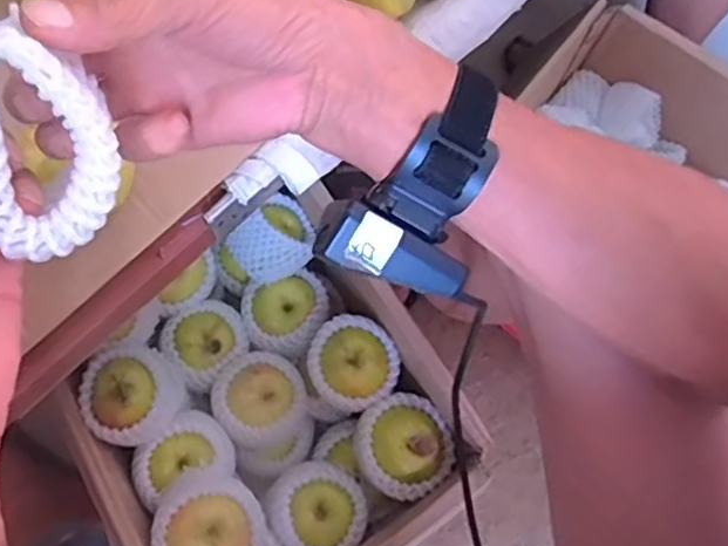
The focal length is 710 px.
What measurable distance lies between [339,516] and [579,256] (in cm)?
37.2

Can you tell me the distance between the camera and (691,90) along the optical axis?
2.427ft

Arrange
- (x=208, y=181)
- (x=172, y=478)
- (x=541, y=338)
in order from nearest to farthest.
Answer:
(x=541, y=338)
(x=208, y=181)
(x=172, y=478)

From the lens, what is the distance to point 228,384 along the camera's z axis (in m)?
0.627

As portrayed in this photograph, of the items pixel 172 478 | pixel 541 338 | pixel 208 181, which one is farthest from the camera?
pixel 172 478

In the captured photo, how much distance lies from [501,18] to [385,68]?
0.826ft

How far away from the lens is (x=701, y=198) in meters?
0.320

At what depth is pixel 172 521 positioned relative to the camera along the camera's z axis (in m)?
0.538

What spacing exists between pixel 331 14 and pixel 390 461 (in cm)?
40.8

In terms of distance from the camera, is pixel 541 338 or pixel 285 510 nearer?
pixel 541 338

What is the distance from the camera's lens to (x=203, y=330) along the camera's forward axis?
64.3cm

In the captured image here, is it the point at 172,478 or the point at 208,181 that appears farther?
the point at 172,478

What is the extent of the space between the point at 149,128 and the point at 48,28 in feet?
0.213

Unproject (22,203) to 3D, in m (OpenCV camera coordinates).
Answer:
(-0.128, -0.026, 0.254)

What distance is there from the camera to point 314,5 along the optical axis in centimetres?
28.3

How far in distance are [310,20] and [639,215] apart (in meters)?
0.161

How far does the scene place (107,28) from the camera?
0.805 feet

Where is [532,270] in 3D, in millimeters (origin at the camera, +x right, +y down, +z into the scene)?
(75, -3, 332)

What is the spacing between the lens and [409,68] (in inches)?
11.97

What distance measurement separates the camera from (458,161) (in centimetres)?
30.4

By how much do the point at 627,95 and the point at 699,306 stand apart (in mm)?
510

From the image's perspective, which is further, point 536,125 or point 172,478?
point 172,478

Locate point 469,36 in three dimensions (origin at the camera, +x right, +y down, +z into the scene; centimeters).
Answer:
(7.3, -16.9, 49.5)
